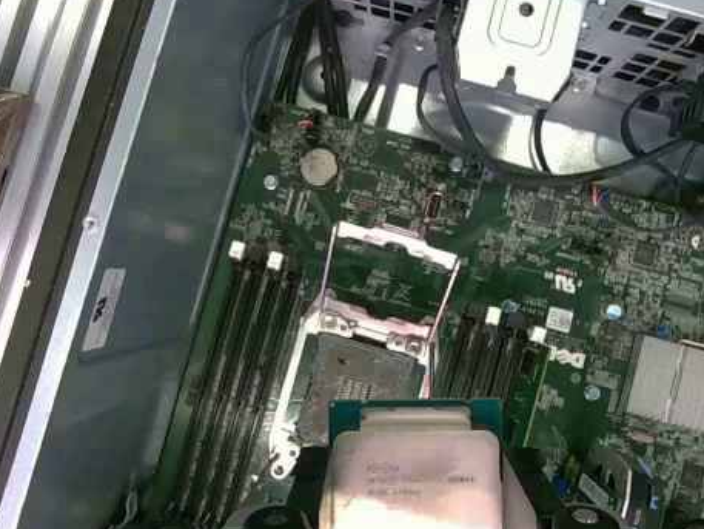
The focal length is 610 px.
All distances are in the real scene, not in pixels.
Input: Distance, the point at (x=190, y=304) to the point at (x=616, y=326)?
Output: 222 millimeters.
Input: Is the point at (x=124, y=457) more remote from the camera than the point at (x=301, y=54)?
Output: No.
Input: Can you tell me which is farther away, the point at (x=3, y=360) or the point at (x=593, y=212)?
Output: The point at (x=593, y=212).
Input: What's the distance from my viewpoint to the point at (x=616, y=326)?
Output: 316 millimeters.
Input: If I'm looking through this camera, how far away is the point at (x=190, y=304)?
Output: 319 millimeters.
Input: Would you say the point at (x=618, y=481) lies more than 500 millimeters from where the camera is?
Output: No.
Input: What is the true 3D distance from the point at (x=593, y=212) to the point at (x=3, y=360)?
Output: 275 millimeters.
